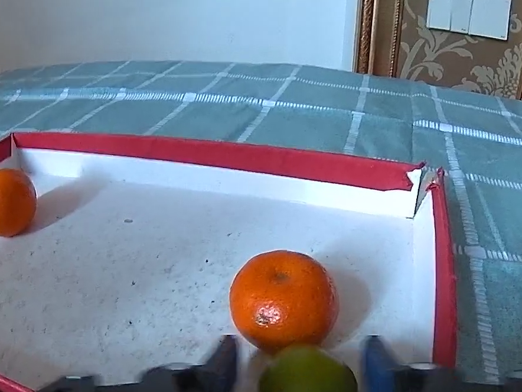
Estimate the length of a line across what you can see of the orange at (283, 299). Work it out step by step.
True span ≈ 4.3 cm
Edges: (230, 307), (336, 292)
Span in the image = √((336 − 230)² + (307 − 292)²) = 107 px
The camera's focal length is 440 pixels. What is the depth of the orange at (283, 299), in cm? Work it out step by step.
Distance from the camera = focal length × true span ÷ span in the image = 440 × 4.3 ÷ 107 = 17.7 cm
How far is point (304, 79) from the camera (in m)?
0.52
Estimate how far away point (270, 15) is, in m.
0.78
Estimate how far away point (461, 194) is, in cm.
30.7
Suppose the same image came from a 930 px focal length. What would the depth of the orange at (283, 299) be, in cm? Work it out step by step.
Distance from the camera = focal length × true span ÷ span in the image = 930 × 4.3 ÷ 107 = 37.4 cm
